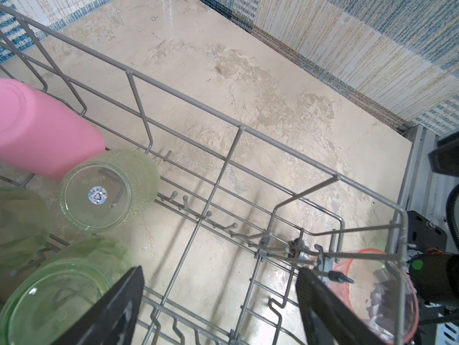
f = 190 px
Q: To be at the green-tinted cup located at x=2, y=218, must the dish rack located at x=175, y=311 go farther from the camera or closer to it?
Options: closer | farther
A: closer
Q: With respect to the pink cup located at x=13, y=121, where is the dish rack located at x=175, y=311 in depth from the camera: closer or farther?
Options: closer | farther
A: farther
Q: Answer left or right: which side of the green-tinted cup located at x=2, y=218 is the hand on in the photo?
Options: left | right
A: right
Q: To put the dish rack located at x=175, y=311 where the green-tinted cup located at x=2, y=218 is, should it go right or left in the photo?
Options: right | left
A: left
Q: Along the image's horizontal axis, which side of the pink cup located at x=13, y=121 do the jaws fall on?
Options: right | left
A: right
